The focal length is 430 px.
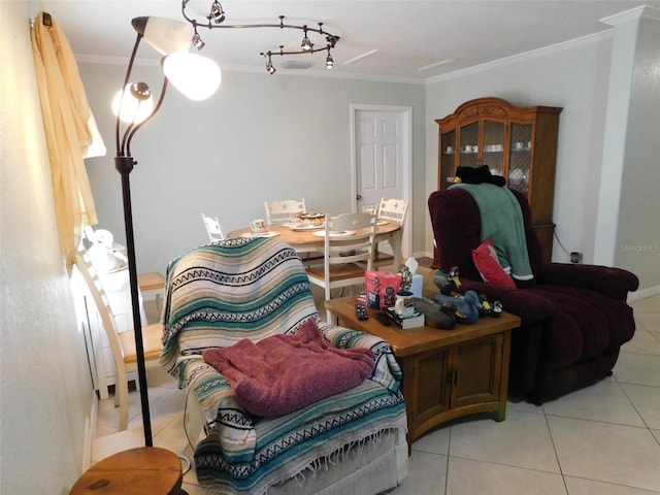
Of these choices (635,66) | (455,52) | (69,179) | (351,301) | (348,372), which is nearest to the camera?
(348,372)

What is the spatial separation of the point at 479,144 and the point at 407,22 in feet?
5.75

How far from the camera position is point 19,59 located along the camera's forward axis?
1.35 meters

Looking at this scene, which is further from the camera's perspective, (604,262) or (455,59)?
(455,59)

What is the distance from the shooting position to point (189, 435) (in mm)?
1837

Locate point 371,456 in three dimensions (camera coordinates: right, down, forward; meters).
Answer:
(0.15, 0.77, 1.59)

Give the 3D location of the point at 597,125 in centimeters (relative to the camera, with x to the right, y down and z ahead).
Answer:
(229, -105, 368)

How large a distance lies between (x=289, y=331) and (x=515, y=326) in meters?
1.04

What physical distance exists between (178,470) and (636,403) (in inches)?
90.0

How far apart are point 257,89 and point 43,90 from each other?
9.82 feet

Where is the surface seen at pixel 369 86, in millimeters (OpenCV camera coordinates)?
(463, -1883, 5016)

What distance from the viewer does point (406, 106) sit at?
17.4 feet

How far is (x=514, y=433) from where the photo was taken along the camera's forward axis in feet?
6.67

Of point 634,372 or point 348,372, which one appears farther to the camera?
point 634,372

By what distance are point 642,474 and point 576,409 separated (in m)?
0.47

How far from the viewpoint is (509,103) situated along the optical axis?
428 cm

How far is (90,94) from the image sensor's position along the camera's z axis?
12.5 feet

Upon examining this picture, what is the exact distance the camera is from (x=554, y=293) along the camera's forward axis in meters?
2.44

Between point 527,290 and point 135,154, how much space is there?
11.6 ft

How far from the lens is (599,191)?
357 centimetres

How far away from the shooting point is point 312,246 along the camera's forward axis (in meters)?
3.12

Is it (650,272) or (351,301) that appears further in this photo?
(650,272)

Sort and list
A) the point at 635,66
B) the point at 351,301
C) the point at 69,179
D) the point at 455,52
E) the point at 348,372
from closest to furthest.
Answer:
the point at 348,372 → the point at 69,179 → the point at 351,301 → the point at 635,66 → the point at 455,52
